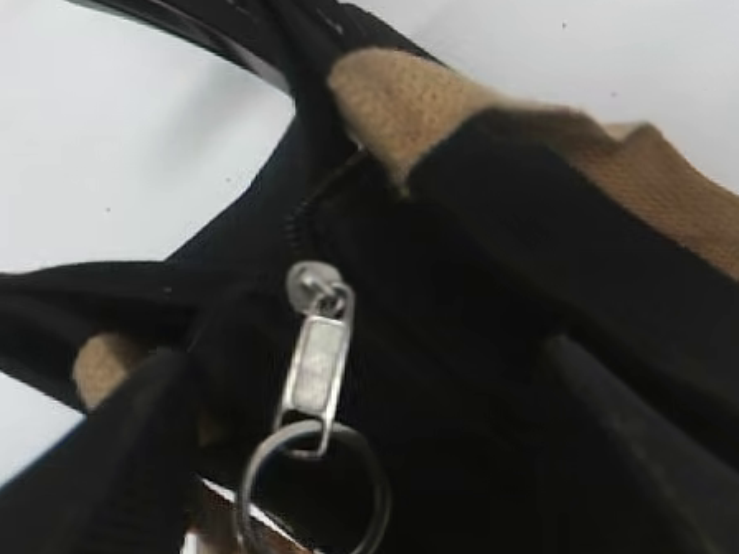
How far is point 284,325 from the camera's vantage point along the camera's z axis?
0.457 ft

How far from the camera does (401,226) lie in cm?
14.1

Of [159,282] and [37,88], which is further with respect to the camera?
[37,88]

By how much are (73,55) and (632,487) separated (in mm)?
345

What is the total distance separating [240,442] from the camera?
14.3 centimetres

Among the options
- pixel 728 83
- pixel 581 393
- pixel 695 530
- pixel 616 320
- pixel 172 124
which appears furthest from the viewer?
pixel 172 124

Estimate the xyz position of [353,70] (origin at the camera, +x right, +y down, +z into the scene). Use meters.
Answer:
(-0.003, -0.037, 0.142)

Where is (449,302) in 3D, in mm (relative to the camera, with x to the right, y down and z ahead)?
(14, 4, 138)

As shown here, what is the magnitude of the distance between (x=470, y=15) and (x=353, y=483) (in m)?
0.252

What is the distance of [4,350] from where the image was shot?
15.1 cm

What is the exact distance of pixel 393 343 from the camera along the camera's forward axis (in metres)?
0.136

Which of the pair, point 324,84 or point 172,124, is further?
point 172,124

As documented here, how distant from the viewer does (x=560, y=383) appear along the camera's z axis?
10.4 cm

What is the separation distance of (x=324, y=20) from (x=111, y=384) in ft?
0.251

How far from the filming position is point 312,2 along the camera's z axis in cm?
15.4

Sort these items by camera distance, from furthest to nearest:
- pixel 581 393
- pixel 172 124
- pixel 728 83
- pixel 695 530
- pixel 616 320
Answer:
pixel 172 124, pixel 728 83, pixel 616 320, pixel 581 393, pixel 695 530

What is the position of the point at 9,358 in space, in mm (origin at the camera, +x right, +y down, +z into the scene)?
(-66, 15, 151)

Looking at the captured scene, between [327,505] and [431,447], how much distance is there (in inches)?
0.80

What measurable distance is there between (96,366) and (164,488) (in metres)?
0.042

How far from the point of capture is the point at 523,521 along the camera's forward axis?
0.130 metres

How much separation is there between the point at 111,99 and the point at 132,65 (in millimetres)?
18

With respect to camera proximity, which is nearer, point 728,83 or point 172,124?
point 728,83

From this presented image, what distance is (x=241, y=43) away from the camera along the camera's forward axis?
159mm
